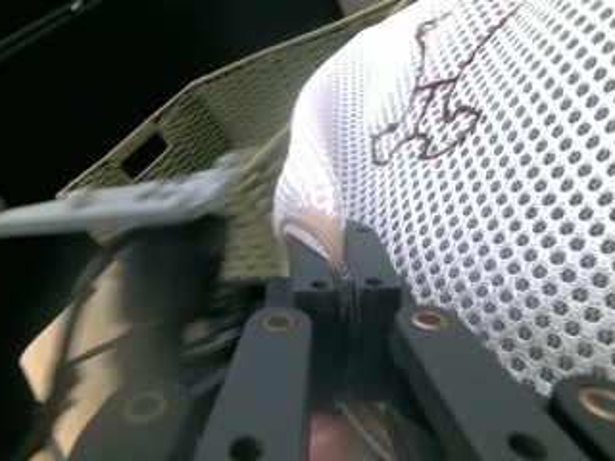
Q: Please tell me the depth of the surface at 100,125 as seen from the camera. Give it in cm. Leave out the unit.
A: 122.4
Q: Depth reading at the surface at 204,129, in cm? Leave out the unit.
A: 63.9
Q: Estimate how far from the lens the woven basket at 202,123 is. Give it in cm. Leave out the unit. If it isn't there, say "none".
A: 63.5
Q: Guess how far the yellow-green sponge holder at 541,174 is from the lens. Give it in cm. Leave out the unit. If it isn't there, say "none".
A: none
